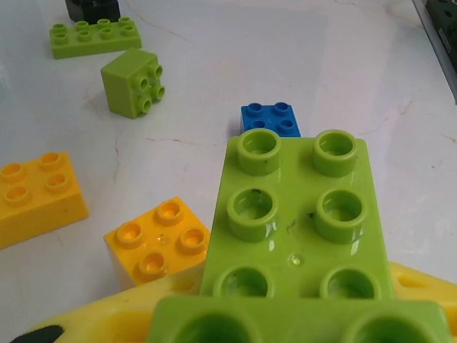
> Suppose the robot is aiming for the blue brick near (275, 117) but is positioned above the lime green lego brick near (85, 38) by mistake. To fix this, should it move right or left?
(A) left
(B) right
B
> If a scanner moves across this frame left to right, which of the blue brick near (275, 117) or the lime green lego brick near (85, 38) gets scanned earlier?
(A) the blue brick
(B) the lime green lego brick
B
